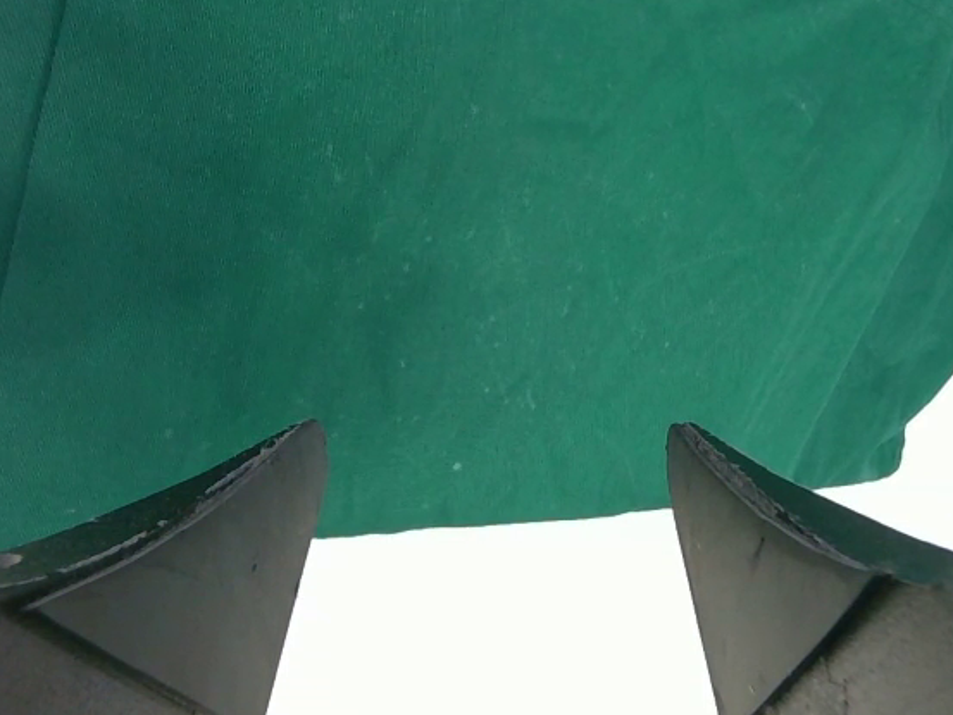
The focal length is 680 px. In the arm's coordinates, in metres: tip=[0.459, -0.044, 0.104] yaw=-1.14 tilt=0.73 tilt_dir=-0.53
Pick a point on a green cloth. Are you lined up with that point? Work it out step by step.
Green cloth: at (502, 205)
Where the gripper would land if lowered straight down: (353, 310)
Gap right in the image: about 0.055 m
Gap up in the image: about 0.023 m
Image right, in the arm's axes = (cos(yaw), sin(yaw)) = (cos(-1.14), sin(-1.14)) = (0.418, -0.909)
Image up, in the arm's axes = (-sin(yaw), cos(yaw)) = (0.909, 0.418)
Move = gap right * image right + gap up * image up = 0.055 * (0.418, -0.909) + 0.023 * (0.909, 0.418) = (0.044, -0.040) m
Goal = tip + move = (0.459, -0.044) + (0.044, -0.040) = (0.503, -0.084) m
Distance to move = sqrt(0.044^2 + (-0.040)^2) = 0.059 m
Lined up (within 0.02 m)? 0.059 >= 0.02, so no
